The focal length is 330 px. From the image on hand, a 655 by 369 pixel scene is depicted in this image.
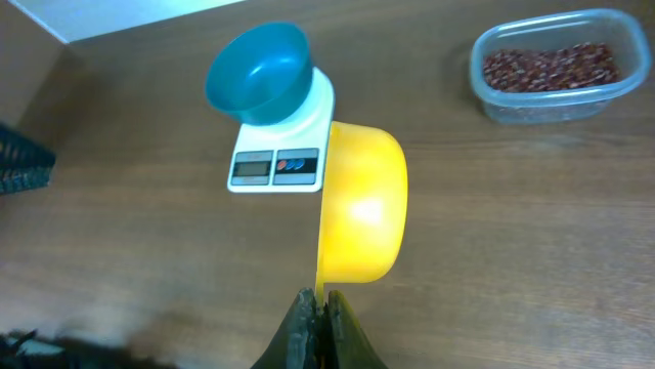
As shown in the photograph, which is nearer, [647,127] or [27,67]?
[647,127]

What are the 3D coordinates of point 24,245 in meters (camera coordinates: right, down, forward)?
(-0.579, 0.119, 0.635)

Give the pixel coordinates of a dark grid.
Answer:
(17, 164)

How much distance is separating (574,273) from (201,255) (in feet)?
1.523

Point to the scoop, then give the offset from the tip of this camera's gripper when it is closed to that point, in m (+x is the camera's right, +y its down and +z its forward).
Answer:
[360,206], offset (0.011, -0.028, 0.007)

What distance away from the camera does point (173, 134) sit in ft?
2.076

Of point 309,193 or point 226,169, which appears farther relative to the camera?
point 226,169

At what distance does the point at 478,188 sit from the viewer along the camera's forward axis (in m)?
0.402

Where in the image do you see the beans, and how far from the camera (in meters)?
(551, 66), 0.390 meters

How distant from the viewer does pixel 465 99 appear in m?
0.460

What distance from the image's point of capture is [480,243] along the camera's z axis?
1.227 ft

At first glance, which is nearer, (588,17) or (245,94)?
(588,17)

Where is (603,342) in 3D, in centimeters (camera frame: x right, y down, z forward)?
(25.7, 14.7, 30.4)

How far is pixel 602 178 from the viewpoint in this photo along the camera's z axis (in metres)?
0.362

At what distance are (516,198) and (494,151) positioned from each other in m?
0.067

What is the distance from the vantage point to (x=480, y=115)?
1.451ft

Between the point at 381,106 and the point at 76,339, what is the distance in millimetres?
581

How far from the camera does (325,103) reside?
50.5 centimetres

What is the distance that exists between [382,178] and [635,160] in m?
0.409

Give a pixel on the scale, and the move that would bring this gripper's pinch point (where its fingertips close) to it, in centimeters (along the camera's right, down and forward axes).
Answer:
(277, 161), offset (-6.9, -6.8, 39.9)

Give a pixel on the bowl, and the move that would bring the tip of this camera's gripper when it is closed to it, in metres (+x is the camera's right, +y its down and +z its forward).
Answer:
(257, 73), offset (-0.112, -0.220, 0.462)

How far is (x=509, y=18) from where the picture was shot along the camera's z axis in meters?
0.497
